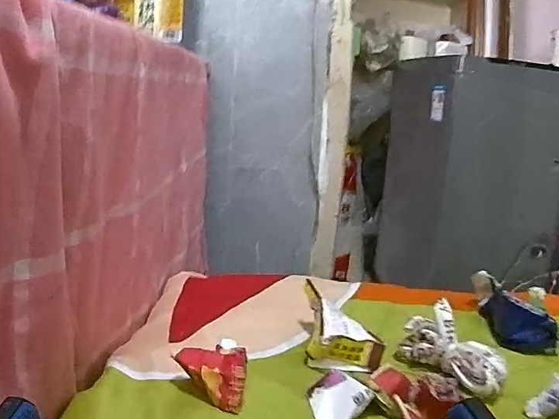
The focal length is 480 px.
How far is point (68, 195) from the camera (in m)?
0.255
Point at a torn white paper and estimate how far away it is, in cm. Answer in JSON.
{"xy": [337, 403], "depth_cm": 27.2}
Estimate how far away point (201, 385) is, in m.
0.279
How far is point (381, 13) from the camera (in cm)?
187.5
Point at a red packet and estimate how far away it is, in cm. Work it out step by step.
Position in the image: (216, 377)
Endpoints: (201, 388), (245, 350)
Size in pixels = √((245 − 201)² + (388 − 350)²) = 58 px
Actual size ≈ 3.4 cm
Depth = focal length × actual size / size in pixels = 480 × 3.4 / 58 = 28.1 cm
